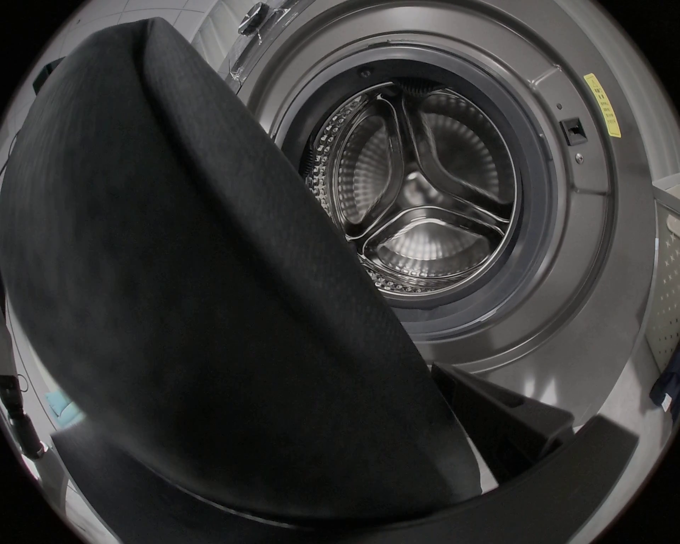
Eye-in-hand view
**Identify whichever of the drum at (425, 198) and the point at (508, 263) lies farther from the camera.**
The drum at (425, 198).

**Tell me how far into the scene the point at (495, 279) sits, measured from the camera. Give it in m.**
~0.161 metres.

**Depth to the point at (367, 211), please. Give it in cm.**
~48.9 centimetres.

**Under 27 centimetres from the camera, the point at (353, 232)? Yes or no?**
No.

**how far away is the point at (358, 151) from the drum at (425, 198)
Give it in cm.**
~22.1 centimetres.

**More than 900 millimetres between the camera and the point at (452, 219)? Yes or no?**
No.

